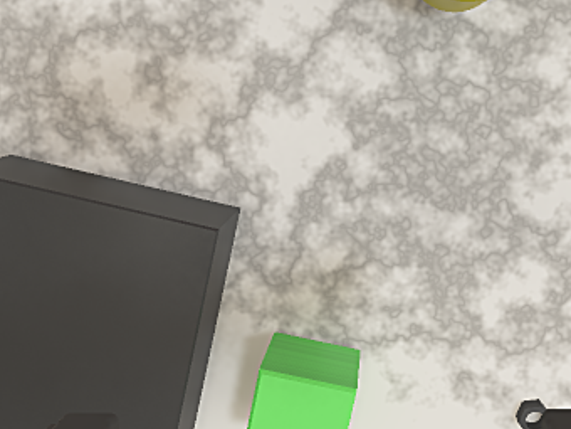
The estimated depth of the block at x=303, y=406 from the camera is 0.262 m.
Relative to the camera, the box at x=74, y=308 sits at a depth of 0.265 m.
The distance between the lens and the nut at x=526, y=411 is 0.282 m.
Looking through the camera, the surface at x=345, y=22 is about 0.264 m away.
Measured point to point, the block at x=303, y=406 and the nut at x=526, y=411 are 0.099 m apart.
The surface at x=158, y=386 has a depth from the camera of 0.267 m.
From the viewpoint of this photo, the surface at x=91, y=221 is 0.256 m away.
